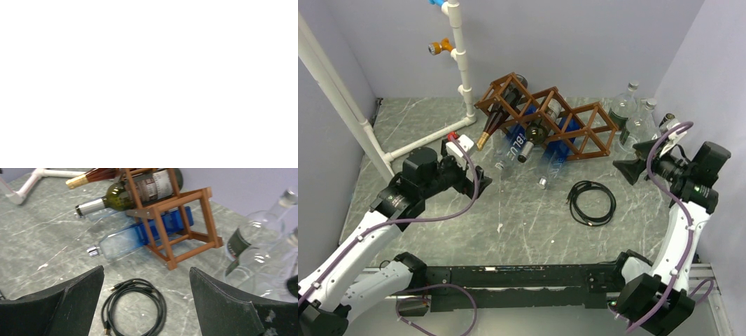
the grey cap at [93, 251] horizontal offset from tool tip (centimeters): left: 15.0
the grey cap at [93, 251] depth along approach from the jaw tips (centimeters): 17.8
